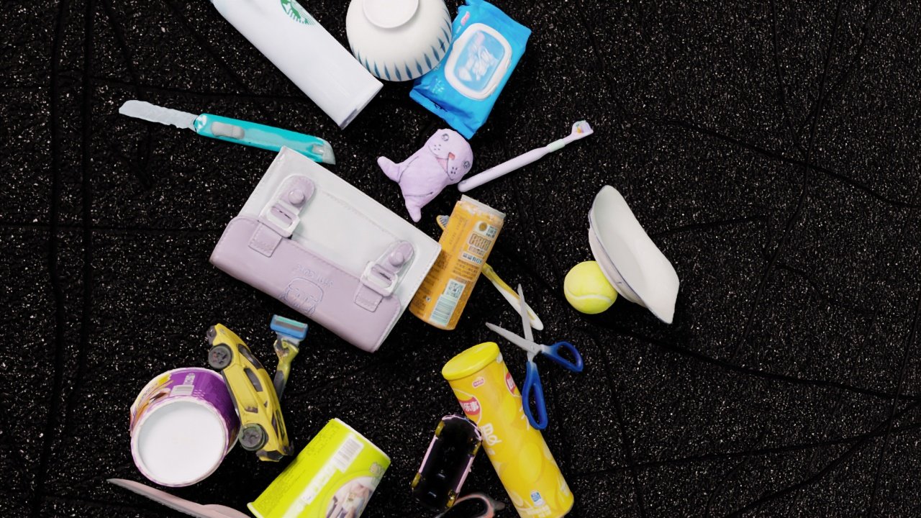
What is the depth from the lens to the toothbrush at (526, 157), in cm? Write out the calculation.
Edges: (457, 188), (589, 125)
Real span across the line of sight ≈ 17.8 cm
Span in pixels = √((589 - 457)² + (188 - 125)²) = 146 px
Focal length ≈ 660 px
Distance = focal length × real span / span in pixels = 660 × 17.8 / 146 = 80.5 cm
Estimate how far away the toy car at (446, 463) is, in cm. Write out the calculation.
Edges: (467, 418), (427, 508)
Real span across the line of sight ≈ 11.3 cm
Span in pixels = √((467 - 427)² + (508 - 418)²) = 98 px
Distance = focal length × real span / span in pixels = 660 × 11.3 / 98 = 76.1 cm
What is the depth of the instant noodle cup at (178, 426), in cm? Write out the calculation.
Edges: (184, 367), (184, 486)
Real span across the line of sight ≈ 11.7 cm
Span in pixels = 486 - 367 = 119 px
Distance = focal length × real span / span in pixels = 660 × 11.7 / 119 = 64.9 cm
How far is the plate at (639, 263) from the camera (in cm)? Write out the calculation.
Edges: (592, 205), (673, 319)
Real span across the line of sight ≈ 16.9 cm
Span in pixels = √((673 - 592)² + (319 - 205)²) = 140 px
Distance = focal length × real span / span in pixels = 660 × 16.9 / 140 = 79.7 cm
